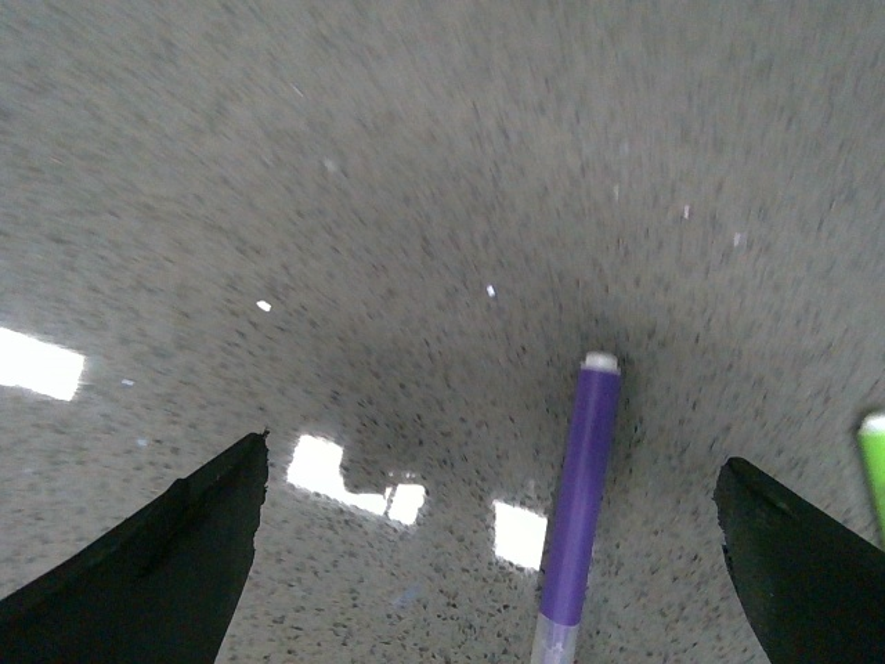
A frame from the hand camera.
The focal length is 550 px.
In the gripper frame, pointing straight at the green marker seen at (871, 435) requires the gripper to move down.
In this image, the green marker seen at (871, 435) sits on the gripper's right.
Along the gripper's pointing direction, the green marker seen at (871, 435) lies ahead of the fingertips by 8 centimeters.
